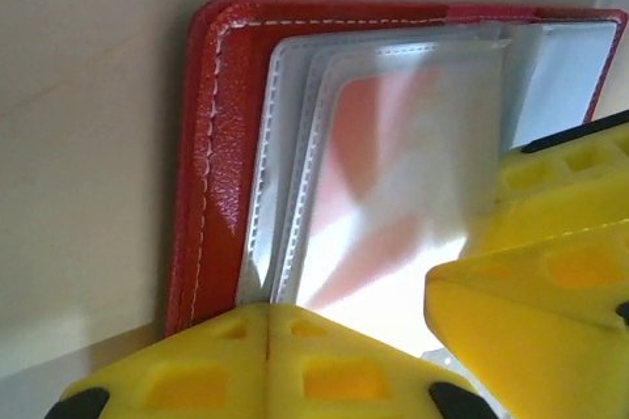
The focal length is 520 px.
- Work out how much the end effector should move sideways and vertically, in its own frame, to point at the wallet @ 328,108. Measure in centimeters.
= right by 0.9, up by 4.1
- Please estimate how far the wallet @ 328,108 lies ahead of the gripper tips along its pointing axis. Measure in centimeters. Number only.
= 0.7
